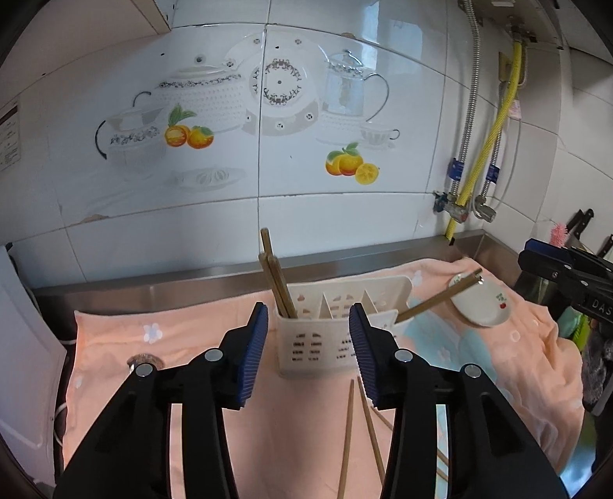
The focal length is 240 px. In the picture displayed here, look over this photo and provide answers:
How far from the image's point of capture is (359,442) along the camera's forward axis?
24.2 centimetres

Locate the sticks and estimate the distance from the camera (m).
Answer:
(347, 438), 0.246 m

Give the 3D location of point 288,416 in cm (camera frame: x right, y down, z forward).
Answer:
(-2.5, 23.0, 27.4)

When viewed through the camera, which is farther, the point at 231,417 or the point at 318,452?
the point at 231,417

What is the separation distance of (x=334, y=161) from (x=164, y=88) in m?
0.262

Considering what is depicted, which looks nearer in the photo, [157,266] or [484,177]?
[157,266]

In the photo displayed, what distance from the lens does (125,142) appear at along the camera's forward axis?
221 millimetres

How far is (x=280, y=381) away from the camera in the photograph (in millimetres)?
323

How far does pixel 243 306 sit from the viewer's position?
0.371 metres

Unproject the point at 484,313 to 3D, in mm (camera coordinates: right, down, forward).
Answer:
(420, 151, 439)

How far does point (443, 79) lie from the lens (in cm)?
31.1

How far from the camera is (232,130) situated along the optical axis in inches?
10.64

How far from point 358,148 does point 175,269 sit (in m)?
0.346

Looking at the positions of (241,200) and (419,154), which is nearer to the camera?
(241,200)

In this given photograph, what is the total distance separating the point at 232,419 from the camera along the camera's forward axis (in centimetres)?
25.7

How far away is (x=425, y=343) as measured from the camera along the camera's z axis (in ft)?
1.287

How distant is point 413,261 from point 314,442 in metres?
0.408

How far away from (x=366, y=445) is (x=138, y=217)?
446mm
